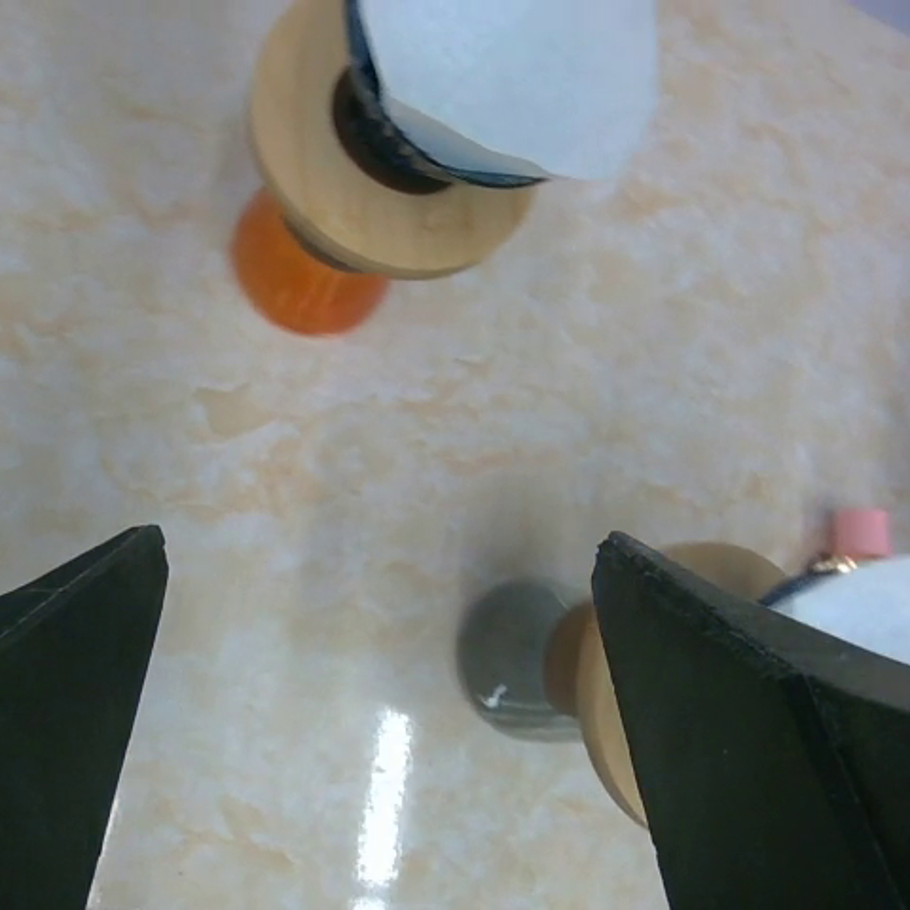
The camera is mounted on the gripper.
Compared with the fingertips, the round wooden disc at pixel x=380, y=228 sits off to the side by 0.1 cm to the right.
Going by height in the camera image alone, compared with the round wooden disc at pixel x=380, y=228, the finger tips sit lower.
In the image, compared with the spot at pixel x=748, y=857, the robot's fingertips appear higher.
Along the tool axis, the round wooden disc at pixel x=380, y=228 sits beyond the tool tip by 15.9 cm.
